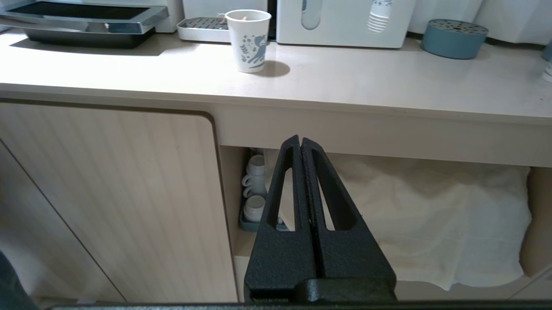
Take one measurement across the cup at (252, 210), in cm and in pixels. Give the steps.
Real span ≈ 7.6 cm
Endpoints: (250, 221), (257, 195)
Span in pixels = √((257 − 250)² + (221 − 195)²) = 27 px
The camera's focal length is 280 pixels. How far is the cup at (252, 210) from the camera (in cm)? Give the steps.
Depth = focal length × real span / span in pixels = 280 × 7.6 / 27 = 78.8 cm
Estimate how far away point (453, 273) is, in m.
0.73
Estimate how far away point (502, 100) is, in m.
0.46
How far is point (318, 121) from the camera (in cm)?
45.8
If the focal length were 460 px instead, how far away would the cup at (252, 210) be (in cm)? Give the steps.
Depth = focal length × real span / span in pixels = 460 × 7.6 / 27 = 129.5 cm
